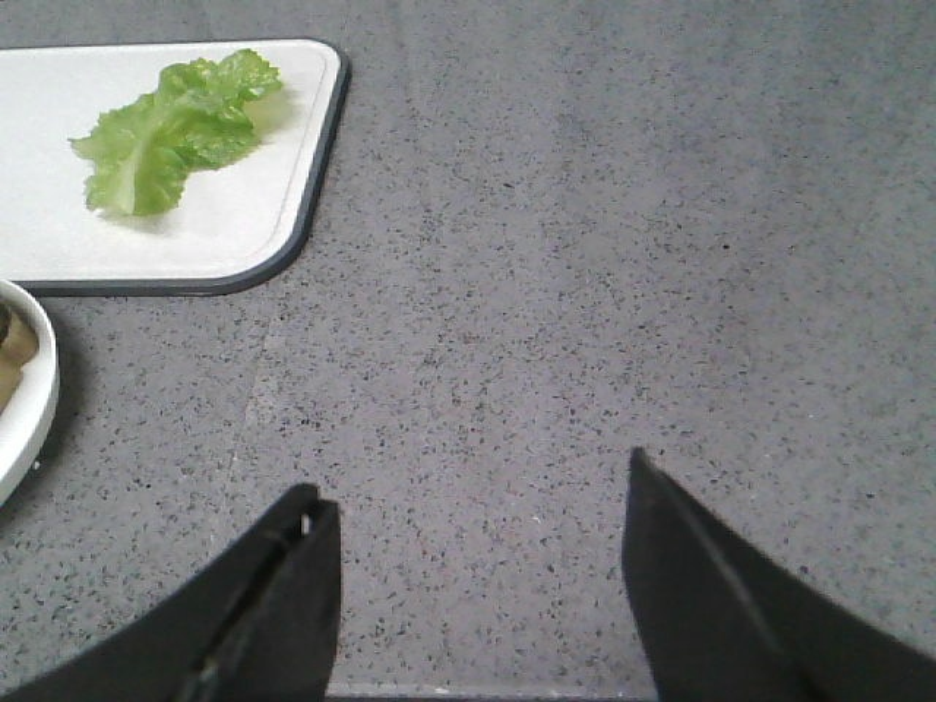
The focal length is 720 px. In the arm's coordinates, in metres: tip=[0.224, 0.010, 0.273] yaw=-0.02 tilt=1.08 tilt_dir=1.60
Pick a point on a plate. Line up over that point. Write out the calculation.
Plate: pixel (27, 416)
Spot straight below the gripper: below the image
Gap right in the image ≈ -0.216 m
Gap up in the image ≈ 0.136 m
Image right, in the arm's axes = (cos(yaw), sin(yaw)) = (cos(-0.02), sin(-0.02)) = (1.000, -0.020)
Image up, in the arm's axes = (-sin(yaw), cos(yaw)) = (0.020, 1.000)
Move = gap right × image right + gap up × image up = -0.216 × (1.000, -0.020) + 0.136 × (0.020, 1.000) = (-0.213, 0.140) m
Goal = tip + move = (0.224, 0.010) + (-0.213, 0.140) = (0.011, 0.150) m
Length of the move = √((-0.213)² + 0.140²) = 0.255 m
Lined up already (within 0.02 m)? 0.255 ≥ 0.02, so no
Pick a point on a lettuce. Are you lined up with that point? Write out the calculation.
Lettuce: pixel (183, 127)
Spot straight below the gripper: below the image
Gap right in the image ≈ -0.188 m
Gap up in the image ≈ 0.335 m
Image right, in the arm's axes = (cos(yaw), sin(yaw)) = (cos(-0.02), sin(-0.02)) = (1.000, -0.020)
Image up, in the arm's axes = (-sin(yaw), cos(yaw)) = (0.020, 1.000)
Move = gap right × image right + gap up × image up = -0.188 × (1.000, -0.020) + 0.335 × (0.020, 1.000) = (-0.181, 0.339) m
Goal = tip + move = (0.224, 0.010) + (-0.181, 0.339) = (0.043, 0.349) m
Length of the move = √((-0.181)² + 0.339²) = 0.384 m
Lined up (within 0.02 m)? 0.384 ≥ 0.02, so no
